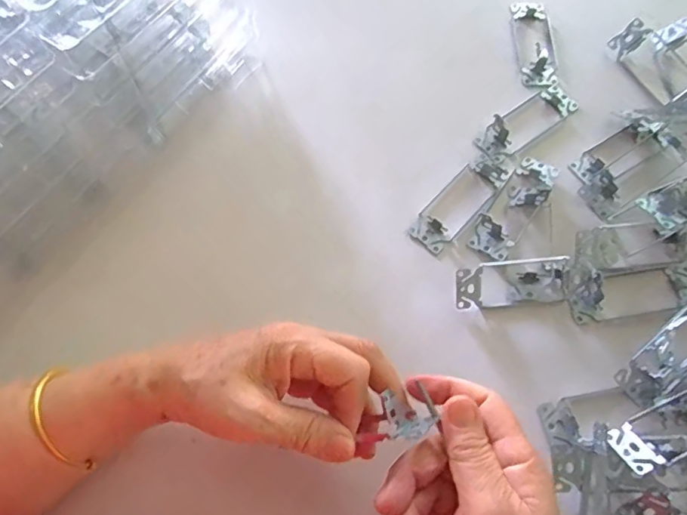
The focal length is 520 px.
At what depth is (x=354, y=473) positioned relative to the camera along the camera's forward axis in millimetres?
371

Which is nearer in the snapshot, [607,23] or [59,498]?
[59,498]

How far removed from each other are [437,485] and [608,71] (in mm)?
427

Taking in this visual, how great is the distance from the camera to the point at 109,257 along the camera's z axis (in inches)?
17.13

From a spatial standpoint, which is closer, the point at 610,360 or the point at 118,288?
the point at 610,360

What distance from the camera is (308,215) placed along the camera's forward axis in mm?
460

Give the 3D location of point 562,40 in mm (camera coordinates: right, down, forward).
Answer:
(221, -219, 522)

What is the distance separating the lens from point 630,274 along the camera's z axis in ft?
1.39

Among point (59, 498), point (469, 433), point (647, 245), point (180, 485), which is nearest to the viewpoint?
point (469, 433)

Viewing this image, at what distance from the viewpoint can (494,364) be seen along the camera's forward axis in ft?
1.29

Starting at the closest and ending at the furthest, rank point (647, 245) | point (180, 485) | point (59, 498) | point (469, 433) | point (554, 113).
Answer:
1. point (469, 433)
2. point (59, 498)
3. point (180, 485)
4. point (647, 245)
5. point (554, 113)

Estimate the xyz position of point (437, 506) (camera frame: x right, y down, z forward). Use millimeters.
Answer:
(55, 146, 303)

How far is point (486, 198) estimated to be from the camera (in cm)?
45.0

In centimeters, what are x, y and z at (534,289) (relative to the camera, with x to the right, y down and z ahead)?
(15.2, 2.6, 41.2)

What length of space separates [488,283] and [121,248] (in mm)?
305

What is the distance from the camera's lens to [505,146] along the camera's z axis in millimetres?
471

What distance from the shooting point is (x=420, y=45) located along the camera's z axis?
0.51m

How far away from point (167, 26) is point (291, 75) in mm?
131

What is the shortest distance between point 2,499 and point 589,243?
1.468 ft

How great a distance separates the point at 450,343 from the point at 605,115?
0.27 m

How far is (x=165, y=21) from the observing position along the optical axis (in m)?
0.41

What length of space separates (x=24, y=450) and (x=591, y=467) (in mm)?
368
